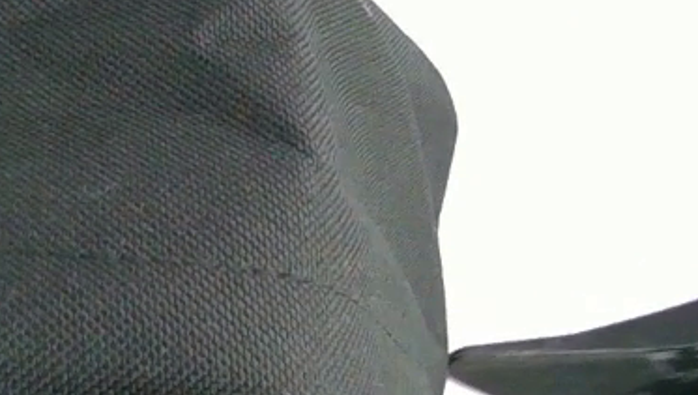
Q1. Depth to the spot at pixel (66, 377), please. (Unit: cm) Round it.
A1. ~9 centimetres

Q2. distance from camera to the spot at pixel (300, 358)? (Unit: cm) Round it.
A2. ~10 centimetres

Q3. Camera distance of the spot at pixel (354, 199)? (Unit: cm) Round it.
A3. ~13 centimetres

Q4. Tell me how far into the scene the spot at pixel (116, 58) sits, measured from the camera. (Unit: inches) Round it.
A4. ~4 inches

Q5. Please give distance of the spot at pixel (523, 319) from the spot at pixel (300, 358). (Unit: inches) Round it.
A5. ~29 inches

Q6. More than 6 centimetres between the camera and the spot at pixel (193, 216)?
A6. yes

